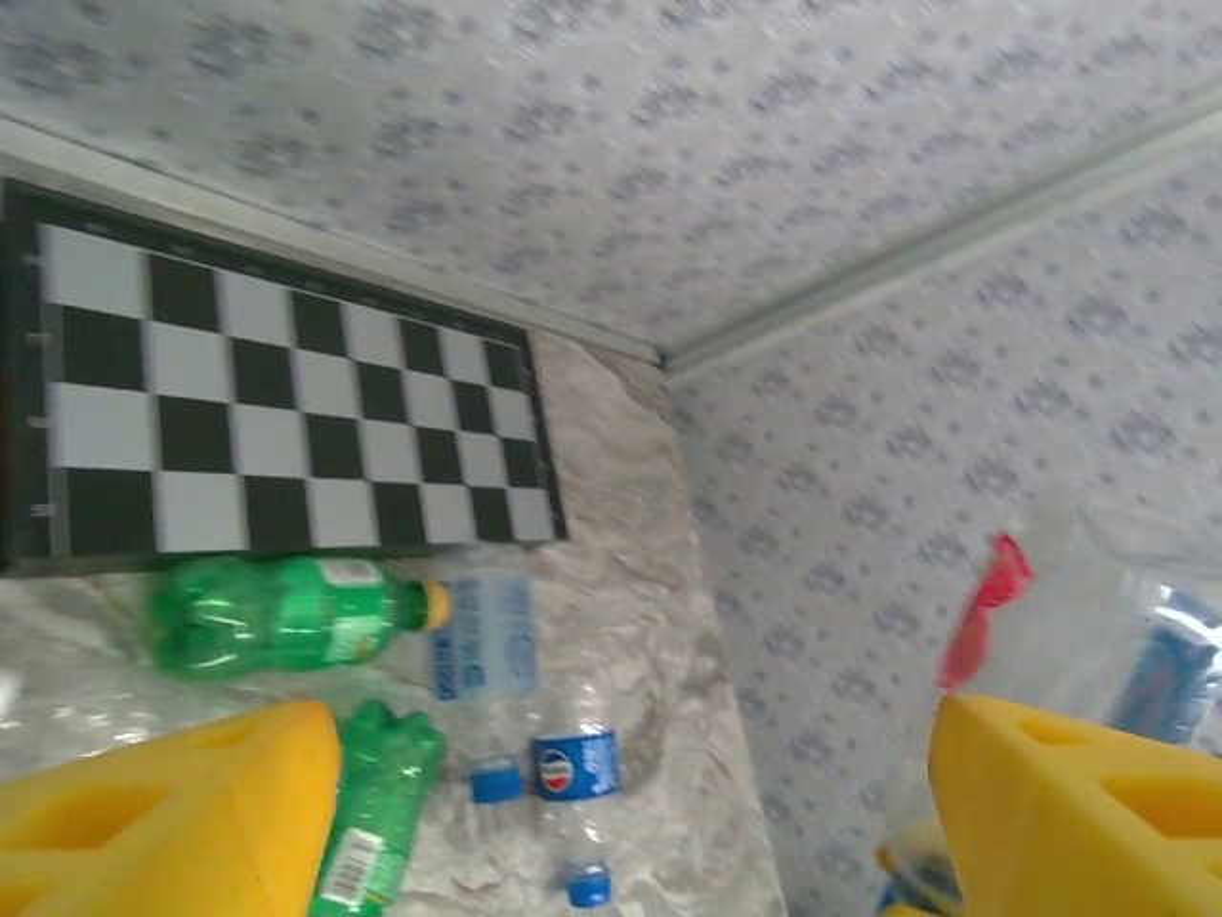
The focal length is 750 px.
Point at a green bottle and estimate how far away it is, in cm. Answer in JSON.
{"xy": [226, 616], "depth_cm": 34.9}
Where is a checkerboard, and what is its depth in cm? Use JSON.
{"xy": [210, 396], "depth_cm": 38.8}
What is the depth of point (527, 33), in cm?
43.0
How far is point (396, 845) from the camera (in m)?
0.372
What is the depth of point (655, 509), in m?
0.774
